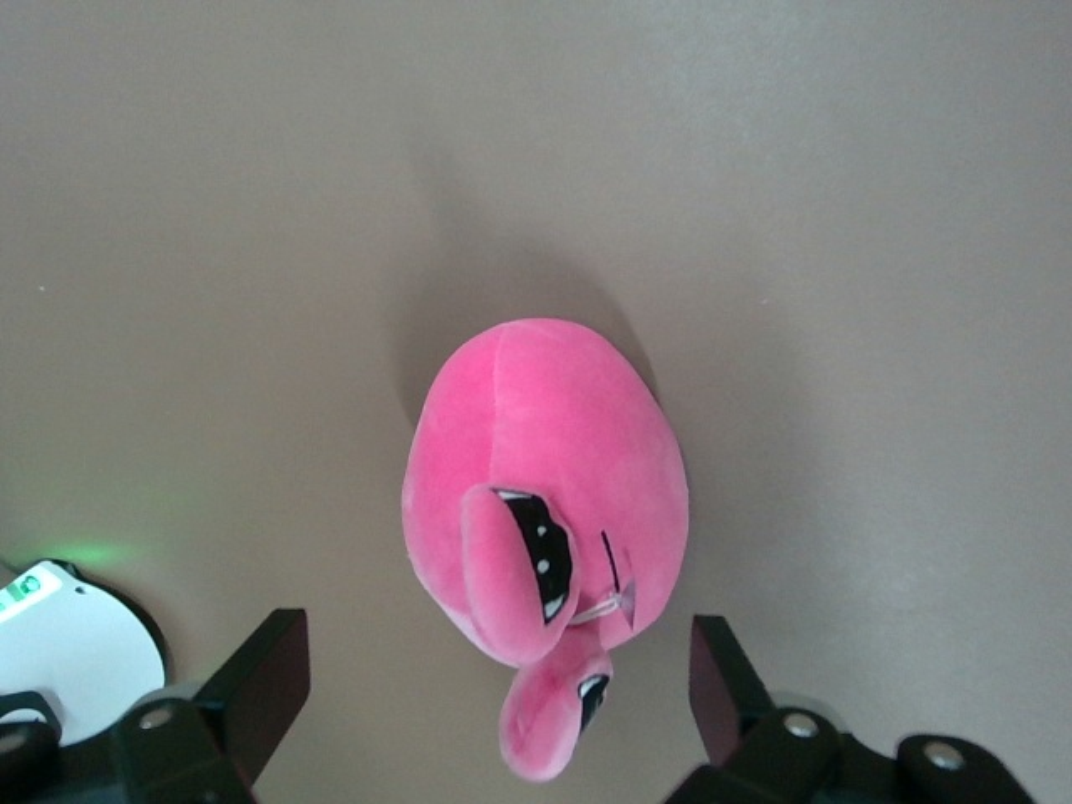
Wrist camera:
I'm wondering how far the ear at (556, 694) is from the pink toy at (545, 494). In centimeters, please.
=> About 7.6 cm, straight-line.
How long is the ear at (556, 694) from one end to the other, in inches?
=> About 2.4 in.
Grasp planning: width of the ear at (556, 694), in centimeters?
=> Roughly 3.3 cm.
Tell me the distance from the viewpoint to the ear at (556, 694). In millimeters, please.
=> About 246 mm from the camera.
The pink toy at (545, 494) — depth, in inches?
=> Estimated at 10.4 in.
